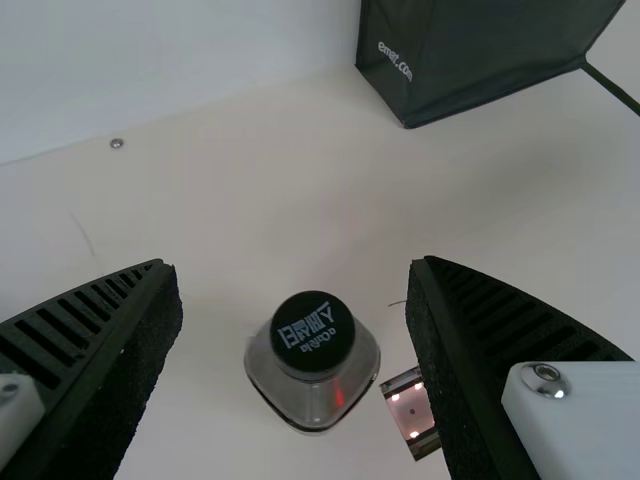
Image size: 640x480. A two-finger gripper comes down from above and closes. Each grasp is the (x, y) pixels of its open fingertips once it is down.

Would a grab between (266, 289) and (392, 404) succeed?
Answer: Yes

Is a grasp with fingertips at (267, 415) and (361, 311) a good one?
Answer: Yes

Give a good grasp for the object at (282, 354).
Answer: [[251, 429], [367, 297]]

